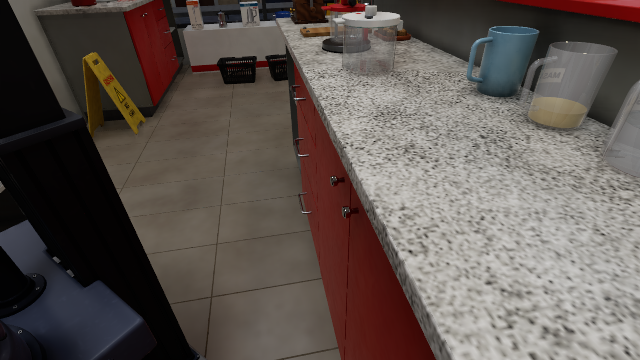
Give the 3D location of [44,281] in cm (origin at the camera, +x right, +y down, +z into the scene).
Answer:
(-49.6, 18.3, 58.3)

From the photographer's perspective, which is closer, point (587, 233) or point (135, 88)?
point (587, 233)

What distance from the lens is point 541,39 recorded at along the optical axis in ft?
2.320

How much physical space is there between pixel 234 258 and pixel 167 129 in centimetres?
170.2

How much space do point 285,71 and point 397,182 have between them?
3.794 metres

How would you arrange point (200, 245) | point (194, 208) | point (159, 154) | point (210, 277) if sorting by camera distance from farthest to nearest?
point (159, 154), point (194, 208), point (200, 245), point (210, 277)

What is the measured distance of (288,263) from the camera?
150.2 centimetres

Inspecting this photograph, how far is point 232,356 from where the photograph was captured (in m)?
1.154

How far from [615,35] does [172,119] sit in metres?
3.008

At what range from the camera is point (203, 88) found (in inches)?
142.66

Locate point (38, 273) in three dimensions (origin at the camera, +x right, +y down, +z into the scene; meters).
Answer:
(-0.527, 0.175, 0.607)

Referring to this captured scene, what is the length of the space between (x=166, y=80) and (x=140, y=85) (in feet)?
1.924

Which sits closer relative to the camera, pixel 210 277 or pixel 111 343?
pixel 111 343

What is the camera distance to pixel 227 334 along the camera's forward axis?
1.223 meters

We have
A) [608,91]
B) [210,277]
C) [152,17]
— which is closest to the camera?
[608,91]

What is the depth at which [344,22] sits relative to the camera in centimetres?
82.1

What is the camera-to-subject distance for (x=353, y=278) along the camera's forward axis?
27.14 inches

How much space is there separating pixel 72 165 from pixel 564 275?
665 mm

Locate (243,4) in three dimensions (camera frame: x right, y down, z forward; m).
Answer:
(-0.909, -2.086, 3.852)

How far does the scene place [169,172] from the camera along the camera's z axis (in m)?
2.181

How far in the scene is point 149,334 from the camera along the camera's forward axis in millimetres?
544

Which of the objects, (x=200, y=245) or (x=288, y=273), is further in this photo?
(x=200, y=245)

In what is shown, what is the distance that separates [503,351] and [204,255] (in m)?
1.491
